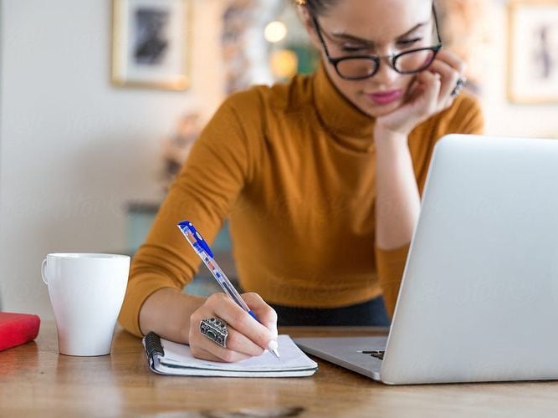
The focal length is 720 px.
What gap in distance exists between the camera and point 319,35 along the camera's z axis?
1226 mm

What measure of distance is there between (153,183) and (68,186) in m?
0.36

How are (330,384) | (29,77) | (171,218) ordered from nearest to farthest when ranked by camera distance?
(330,384) < (171,218) < (29,77)

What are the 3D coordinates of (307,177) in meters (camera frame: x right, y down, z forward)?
(0.05, -0.06, 1.35)

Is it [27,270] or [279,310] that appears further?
[27,270]

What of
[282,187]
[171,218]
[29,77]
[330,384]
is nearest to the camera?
[330,384]

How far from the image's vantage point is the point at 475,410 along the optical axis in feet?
1.99

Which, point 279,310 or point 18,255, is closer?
point 279,310

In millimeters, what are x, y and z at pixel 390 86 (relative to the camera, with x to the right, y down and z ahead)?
(190, -209, 1227)

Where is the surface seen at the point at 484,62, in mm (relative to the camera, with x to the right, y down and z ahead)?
(934, -666, 3273)

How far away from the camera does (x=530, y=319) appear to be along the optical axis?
682 mm

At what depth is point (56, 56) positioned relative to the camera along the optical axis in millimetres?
2974

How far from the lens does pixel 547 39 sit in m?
3.30

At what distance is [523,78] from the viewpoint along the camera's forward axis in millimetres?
3286

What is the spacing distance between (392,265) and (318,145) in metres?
0.28

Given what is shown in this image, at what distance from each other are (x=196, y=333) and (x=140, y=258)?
1.03 ft

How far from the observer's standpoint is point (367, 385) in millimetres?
679

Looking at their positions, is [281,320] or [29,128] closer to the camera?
[281,320]

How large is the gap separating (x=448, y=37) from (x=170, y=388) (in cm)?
285

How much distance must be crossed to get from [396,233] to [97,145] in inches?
82.5

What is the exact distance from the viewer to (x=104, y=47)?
3.04 m

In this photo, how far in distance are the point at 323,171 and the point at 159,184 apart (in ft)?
5.93

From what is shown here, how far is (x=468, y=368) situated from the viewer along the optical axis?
69 centimetres
